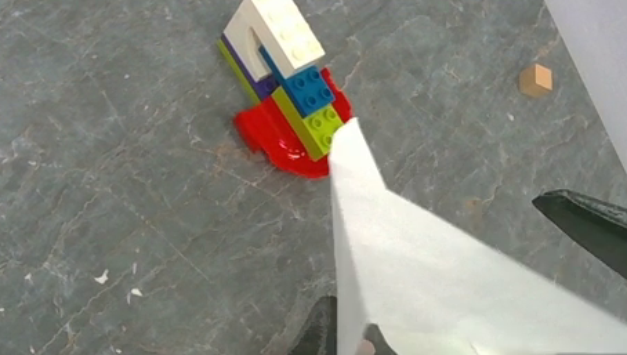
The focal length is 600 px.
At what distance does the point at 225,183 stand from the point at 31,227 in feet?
0.47

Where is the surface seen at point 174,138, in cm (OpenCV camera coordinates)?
(-10.7, -2.9, 47.4)

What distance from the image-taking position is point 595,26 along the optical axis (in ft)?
2.41

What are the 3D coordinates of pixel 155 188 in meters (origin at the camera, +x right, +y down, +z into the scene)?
(-0.118, 0.009, 0.456)

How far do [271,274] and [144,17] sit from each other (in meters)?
0.23

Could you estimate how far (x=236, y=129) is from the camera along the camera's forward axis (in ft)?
1.63

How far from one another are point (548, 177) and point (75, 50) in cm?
48.7

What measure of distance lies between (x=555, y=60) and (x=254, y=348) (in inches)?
19.96

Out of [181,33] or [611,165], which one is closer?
[181,33]

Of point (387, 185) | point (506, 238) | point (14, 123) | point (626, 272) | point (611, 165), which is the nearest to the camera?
point (626, 272)

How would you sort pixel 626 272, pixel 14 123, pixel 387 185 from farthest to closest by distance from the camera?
pixel 387 185 > pixel 14 123 > pixel 626 272

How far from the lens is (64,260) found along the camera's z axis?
0.41 m

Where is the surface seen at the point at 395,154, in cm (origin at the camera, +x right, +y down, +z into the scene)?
(7.8, -2.1, 56.6)

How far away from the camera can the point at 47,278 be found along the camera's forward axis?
40.5 centimetres

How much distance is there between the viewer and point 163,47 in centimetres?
49.2

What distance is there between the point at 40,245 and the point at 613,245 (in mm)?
374

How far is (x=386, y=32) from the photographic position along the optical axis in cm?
60.3

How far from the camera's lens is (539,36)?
2.340 ft

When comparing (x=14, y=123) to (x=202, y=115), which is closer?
(x=14, y=123)

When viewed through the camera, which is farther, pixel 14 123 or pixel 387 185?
pixel 387 185

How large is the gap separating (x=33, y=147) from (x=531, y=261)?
1.544 ft

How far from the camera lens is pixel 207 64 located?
505 millimetres

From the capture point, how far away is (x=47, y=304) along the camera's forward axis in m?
0.40
